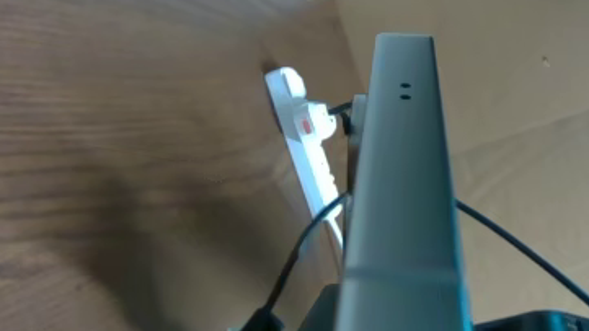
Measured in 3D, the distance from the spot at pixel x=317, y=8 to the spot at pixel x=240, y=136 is forty-seven centimetres.
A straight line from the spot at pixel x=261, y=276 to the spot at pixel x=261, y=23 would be thirty-seven centimetres long.
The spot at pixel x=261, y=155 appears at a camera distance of sixty-four centimetres.
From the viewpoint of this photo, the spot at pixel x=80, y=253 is thirty-eight centimetres away.
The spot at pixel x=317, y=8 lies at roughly ninety-nine centimetres from the camera.
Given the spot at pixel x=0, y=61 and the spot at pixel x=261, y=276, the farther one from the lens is the spot at pixel x=261, y=276.
